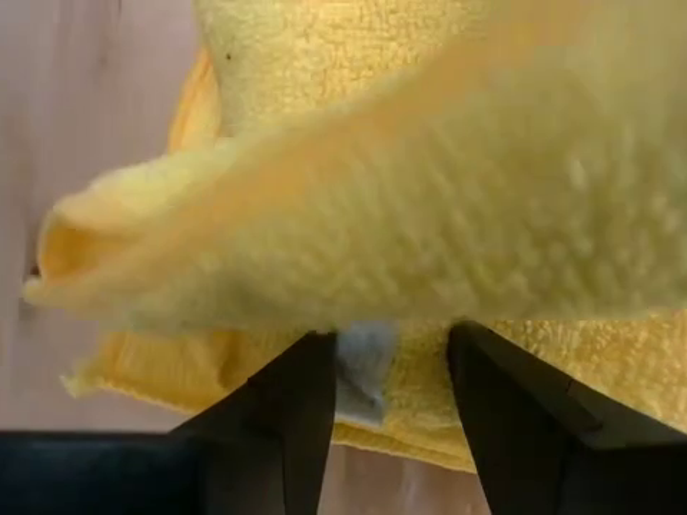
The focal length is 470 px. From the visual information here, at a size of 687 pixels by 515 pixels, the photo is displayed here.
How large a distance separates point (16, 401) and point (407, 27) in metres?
0.139

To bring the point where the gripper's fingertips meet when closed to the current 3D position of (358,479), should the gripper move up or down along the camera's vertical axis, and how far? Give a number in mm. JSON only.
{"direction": "down", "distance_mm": 31}

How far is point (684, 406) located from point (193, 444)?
11.0 cm

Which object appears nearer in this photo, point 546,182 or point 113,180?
point 546,182

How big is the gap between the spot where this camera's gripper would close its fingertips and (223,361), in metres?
0.042

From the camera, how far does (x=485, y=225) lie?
88 millimetres

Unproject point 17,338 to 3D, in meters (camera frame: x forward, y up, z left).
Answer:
(0.120, -0.021, 0.084)

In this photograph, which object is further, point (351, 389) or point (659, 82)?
point (351, 389)

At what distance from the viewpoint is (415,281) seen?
0.310 ft

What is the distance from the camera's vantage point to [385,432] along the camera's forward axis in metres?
0.107

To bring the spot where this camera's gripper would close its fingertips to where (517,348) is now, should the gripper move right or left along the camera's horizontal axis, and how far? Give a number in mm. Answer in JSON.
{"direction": "right", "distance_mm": 20}

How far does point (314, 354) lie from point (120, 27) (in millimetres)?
118

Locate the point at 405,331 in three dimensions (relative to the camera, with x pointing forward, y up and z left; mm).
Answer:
(108, -17, -15)

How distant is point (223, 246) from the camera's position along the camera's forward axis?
0.097 meters

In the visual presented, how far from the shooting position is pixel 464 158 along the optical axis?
0.287 ft

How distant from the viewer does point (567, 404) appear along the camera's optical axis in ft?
0.212

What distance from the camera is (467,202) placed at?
8.8cm

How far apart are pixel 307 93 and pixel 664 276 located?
0.300 feet

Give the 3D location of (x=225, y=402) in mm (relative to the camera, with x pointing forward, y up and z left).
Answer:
(65, -20, 17)

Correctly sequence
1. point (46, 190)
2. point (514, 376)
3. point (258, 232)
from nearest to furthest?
1. point (514, 376)
2. point (258, 232)
3. point (46, 190)

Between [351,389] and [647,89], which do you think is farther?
[351,389]

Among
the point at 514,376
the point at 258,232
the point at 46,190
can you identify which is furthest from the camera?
the point at 46,190

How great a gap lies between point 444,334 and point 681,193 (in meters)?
0.054

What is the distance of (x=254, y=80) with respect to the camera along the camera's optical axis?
0.402 feet

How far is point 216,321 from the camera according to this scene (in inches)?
4.11

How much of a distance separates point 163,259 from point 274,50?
0.063 m

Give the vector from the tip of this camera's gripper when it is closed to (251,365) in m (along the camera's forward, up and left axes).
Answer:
(0.003, -0.006, 0.035)
